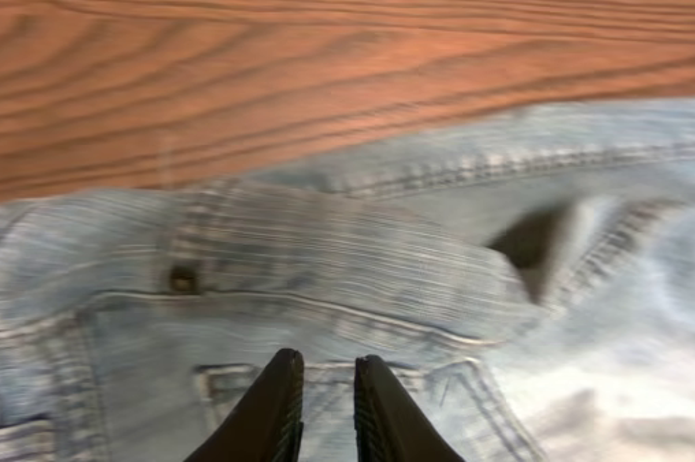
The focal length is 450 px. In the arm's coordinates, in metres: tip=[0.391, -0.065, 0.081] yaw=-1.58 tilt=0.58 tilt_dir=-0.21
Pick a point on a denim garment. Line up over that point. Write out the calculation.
Denim garment: pixel (524, 250)
Going straight down, the gripper lands at: (301, 320)
Error right in the picture ~ 0.100 m
Error up in the picture ~ 0.030 m
Picture right, in the arm's axes = (cos(yaw), sin(yaw)) = (cos(-1.58), sin(-1.58)) = (-0.009, -1.000)
Picture up, in the arm's axes = (-sin(yaw), cos(yaw)) = (1.000, -0.009)
Move = error right * picture right + error up * picture up = 0.100 * (-0.009, -1.000) + 0.030 * (1.000, -0.009) = (0.029, -0.100) m
Target = tip + move = (0.391, -0.065) + (0.029, -0.100) = (0.420, -0.165) m
Distance to move = sqrt(0.029**2 + (-0.100)**2) = 0.104 m
Lined up before moving (within 0.02 m)? 0.104 >= 0.02, so no
